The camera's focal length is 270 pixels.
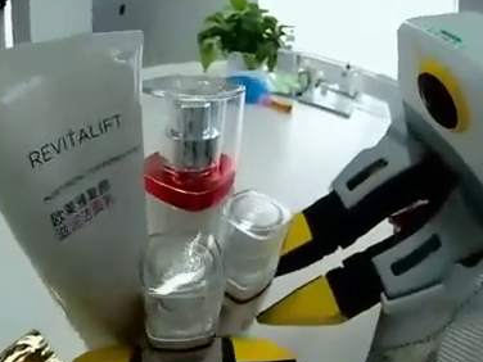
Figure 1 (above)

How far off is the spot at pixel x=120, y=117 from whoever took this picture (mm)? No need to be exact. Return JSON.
{"estimate_mm": 74}

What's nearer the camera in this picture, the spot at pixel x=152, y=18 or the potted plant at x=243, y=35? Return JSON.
{"estimate": "potted plant at x=243, y=35"}

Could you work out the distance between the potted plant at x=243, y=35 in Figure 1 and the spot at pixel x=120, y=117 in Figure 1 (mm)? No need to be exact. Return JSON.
{"estimate_mm": 995}

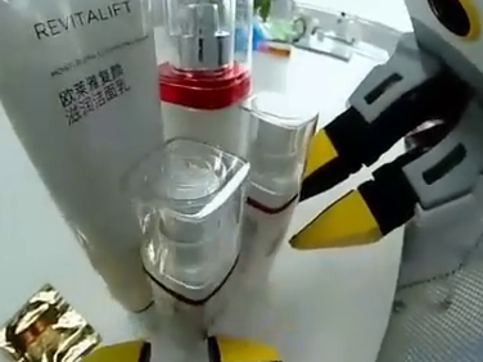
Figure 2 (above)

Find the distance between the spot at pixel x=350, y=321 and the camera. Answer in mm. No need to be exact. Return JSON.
{"estimate_mm": 160}

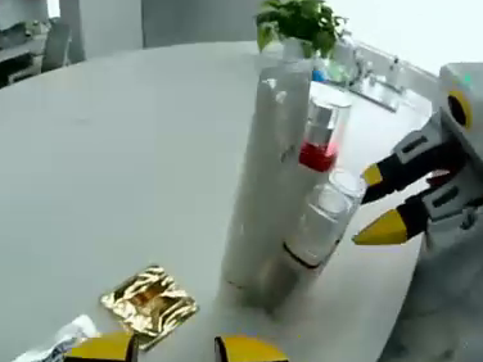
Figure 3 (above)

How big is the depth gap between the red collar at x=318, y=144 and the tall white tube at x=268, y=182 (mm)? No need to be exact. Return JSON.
{"estimate_mm": 43}

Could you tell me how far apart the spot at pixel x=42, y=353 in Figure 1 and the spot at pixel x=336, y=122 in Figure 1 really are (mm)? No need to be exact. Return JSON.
{"estimate_mm": 819}

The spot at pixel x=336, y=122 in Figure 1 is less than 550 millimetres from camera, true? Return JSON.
{"estimate": false}

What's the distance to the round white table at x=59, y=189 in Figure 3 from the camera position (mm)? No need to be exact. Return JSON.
{"estimate_mm": 292}

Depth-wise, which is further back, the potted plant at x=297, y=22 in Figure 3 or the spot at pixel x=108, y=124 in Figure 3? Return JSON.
{"estimate": "potted plant at x=297, y=22 in Figure 3"}

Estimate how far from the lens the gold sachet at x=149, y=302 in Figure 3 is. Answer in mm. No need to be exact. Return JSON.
{"estimate_mm": 202}

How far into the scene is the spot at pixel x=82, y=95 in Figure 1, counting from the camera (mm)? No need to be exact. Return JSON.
{"estimate_mm": 59}

